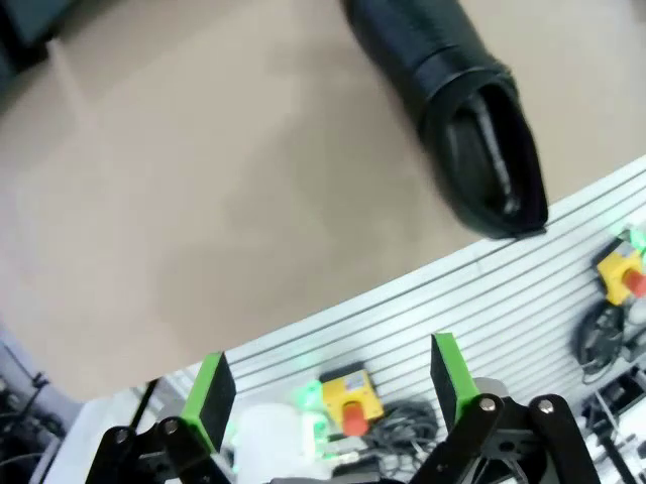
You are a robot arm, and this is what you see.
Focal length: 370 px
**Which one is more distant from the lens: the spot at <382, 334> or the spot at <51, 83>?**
The spot at <382, 334>.

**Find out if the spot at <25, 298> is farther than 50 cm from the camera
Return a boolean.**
False

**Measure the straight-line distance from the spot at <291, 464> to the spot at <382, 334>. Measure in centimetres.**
About 24 cm.

